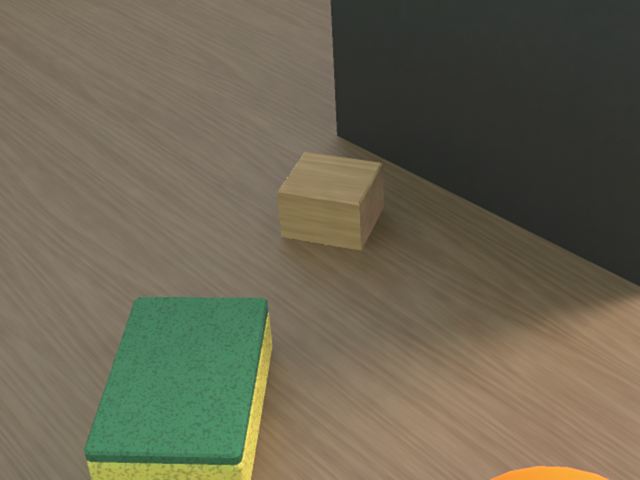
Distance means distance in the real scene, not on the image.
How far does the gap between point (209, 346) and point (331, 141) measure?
215 mm

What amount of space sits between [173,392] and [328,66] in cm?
33.7

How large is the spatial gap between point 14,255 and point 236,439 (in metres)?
0.206

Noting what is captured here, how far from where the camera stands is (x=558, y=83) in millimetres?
463

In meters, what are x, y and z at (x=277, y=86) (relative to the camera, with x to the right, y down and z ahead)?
(-0.028, -0.099, 0.661)

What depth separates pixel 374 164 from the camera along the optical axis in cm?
52.4

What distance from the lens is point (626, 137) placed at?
1.470ft

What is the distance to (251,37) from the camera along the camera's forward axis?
0.722 metres

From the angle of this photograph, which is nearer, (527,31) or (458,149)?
(527,31)

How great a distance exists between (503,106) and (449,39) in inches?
1.69

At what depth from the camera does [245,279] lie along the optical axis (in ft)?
1.642

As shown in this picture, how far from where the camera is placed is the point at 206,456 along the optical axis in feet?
1.224

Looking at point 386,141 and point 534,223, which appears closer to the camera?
point 534,223

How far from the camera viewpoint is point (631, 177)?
45.6 cm

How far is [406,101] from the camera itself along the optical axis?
1.793ft

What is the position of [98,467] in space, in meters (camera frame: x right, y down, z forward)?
(-0.083, 0.085, 0.381)

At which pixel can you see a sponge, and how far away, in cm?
[184,391], 40.0 cm
